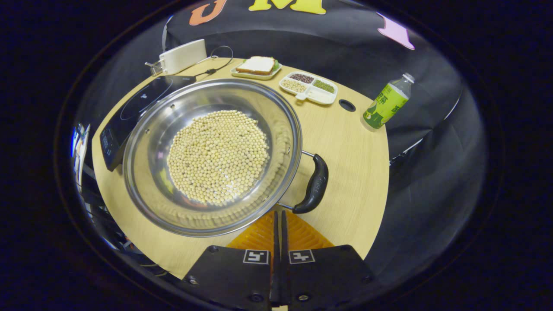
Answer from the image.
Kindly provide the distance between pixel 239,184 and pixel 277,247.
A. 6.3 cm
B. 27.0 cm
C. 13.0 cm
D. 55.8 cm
C. 13.0 cm

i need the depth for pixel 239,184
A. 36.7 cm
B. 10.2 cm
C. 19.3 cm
C. 19.3 cm

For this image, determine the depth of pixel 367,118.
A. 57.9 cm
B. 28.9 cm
B. 28.9 cm

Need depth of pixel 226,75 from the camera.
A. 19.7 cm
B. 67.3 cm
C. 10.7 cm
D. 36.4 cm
D. 36.4 cm

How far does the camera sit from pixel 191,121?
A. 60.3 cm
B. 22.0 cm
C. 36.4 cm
B. 22.0 cm

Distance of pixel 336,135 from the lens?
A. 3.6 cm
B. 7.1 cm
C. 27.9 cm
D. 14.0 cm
C. 27.9 cm

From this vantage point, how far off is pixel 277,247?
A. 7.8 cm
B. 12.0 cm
A. 7.8 cm

